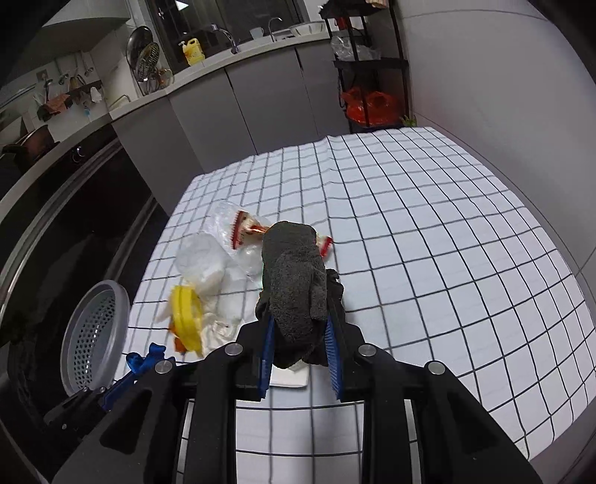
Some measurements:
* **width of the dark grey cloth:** 3.6cm
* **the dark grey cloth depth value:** 12.0cm
